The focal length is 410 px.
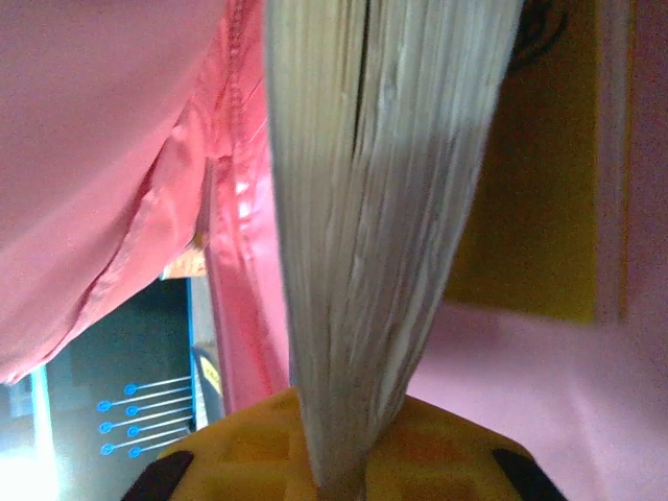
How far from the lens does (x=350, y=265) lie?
0.06m

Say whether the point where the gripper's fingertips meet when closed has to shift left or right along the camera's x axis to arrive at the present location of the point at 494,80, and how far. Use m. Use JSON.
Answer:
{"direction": "right", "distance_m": 0.019}

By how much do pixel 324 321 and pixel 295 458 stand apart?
0.89 inches

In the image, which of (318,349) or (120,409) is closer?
(318,349)

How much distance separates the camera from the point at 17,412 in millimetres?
582

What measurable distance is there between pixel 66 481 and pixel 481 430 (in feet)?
2.55

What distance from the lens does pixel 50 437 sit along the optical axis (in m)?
0.61

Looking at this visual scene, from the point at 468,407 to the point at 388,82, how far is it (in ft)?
0.35

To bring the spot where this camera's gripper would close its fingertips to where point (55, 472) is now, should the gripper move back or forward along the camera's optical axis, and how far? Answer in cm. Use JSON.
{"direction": "forward", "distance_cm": 52.2}

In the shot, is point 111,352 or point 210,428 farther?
point 111,352

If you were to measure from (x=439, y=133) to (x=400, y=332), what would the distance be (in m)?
0.03

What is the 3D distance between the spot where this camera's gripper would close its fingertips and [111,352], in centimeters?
66.6

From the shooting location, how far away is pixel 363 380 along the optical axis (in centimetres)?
6.1

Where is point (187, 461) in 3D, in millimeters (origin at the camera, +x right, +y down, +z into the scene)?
(-22, 31, 61)

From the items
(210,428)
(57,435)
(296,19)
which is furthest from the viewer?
(57,435)

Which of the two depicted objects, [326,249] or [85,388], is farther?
[85,388]

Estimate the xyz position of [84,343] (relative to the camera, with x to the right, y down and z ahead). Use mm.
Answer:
(-385, 137, 620)

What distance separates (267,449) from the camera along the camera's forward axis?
7.0 centimetres

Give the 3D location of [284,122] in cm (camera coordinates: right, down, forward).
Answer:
(-0.6, -1.7, 5.1)

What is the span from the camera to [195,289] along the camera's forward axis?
60.6 centimetres

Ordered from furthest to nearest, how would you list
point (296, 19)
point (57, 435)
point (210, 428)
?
point (57, 435)
point (210, 428)
point (296, 19)

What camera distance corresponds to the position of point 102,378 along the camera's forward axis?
638mm

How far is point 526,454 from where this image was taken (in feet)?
0.20

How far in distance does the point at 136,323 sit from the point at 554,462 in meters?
0.68

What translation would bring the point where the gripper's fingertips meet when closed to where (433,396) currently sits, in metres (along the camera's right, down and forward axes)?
(0.032, 0.014, 0.046)

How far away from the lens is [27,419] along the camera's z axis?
1.933 ft

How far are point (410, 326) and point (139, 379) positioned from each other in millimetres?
721
